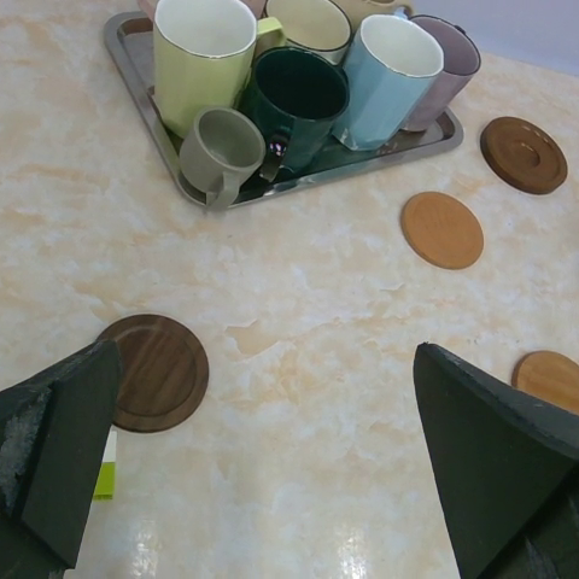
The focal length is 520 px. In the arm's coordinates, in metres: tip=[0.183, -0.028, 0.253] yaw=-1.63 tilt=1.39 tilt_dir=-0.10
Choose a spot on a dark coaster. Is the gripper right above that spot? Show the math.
Dark coaster: at (163, 385)
Going straight down, the gripper lands at: (174, 488)
Offset right in the picture ≈ -0.015 m
Offset up in the picture ≈ 0.069 m
Picture right, in the arm's axes = (cos(yaw), sin(yaw)) = (cos(-1.63), sin(-1.63)) = (-0.059, -0.998)
Picture up, in the arm's axes = (-sin(yaw), cos(yaw)) = (0.998, -0.059)
Move = offset right · picture right + offset up · picture up = -0.015 · (-0.059, -0.998) + 0.069 · (0.998, -0.059) = (0.070, 0.011) m
New position = tip + move = (0.183, -0.028) + (0.070, 0.011) = (0.253, -0.017) m
Length of the move = √(0.070² + 0.011²) = 0.071 m
Lined up (within 0.02 m)? 0.071 ≥ 0.02, so no
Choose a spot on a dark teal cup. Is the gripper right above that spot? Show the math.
Dark teal cup: at (294, 97)
Going straight down, the gripper lands at: (174, 488)
Offset right in the picture ≈ 0.076 m
Offset up in the picture ≈ 0.342 m
Picture right, in the arm's axes = (cos(yaw), sin(yaw)) = (cos(-1.63), sin(-1.63)) = (-0.059, -0.998)
Picture up, in the arm's axes = (-sin(yaw), cos(yaw)) = (0.998, -0.059)
Move = offset right · picture right + offset up · picture up = 0.076 · (-0.059, -0.998) + 0.342 · (0.998, -0.059) = (0.337, -0.096) m
New position = tip + move = (0.183, -0.028) + (0.337, -0.096) = (0.520, -0.124) m
Length of the move = √(0.337² + (-0.096)²) = 0.350 m
Lined up (within 0.02 m)? 0.350 ≥ 0.02, so no
